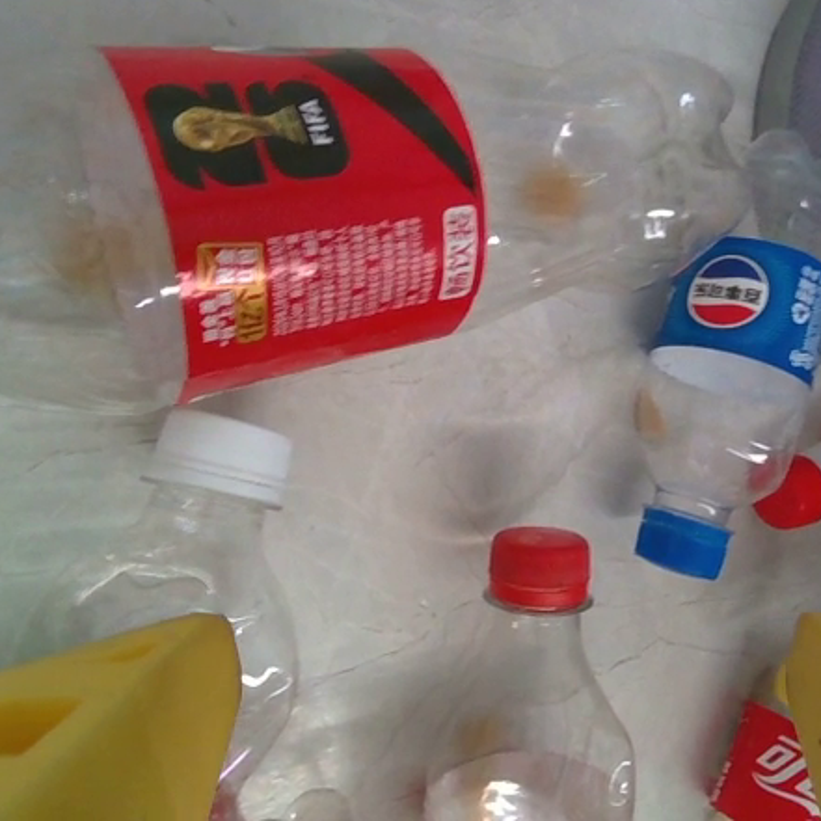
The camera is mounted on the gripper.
If you average the pixel positions of the blue-labelled bottle located at 736,311 and the white-capped bottle located at 203,542, is the result to the right or left of the white-capped bottle located at 203,542?
1. left
2. right
Answer: 2. right
To get the blue-labelled bottle located at 736,311 farther from the gripper, should someone slide it right or left in the camera image?
1. left
2. right
Answer: 2. right
If x increases rightward in the image, is the image x of the white-capped bottle located at 203,542 minus the image x of the red-capped bottle located at 537,568 positive or negative?
1. negative
2. positive
Answer: 1. negative
A rope from the camera is just long enough to reach the blue-labelled bottle located at 736,311. Would it reach the big red-labelled bottle located at 295,205 too?
1. no
2. yes
Answer: 2. yes
After mirroring the image horizontally, which of the two has the larger x coordinate, the red-capped bottle located at 537,568 or the big red-labelled bottle located at 295,205?
1. the big red-labelled bottle
2. the red-capped bottle
Answer: 1. the big red-labelled bottle
Sorting objects by depth in ascending order, with depth measured from the camera, which comes first, the blue-labelled bottle located at 736,311 or the big red-labelled bottle located at 295,205?
1. the big red-labelled bottle
2. the blue-labelled bottle
Answer: 1. the big red-labelled bottle
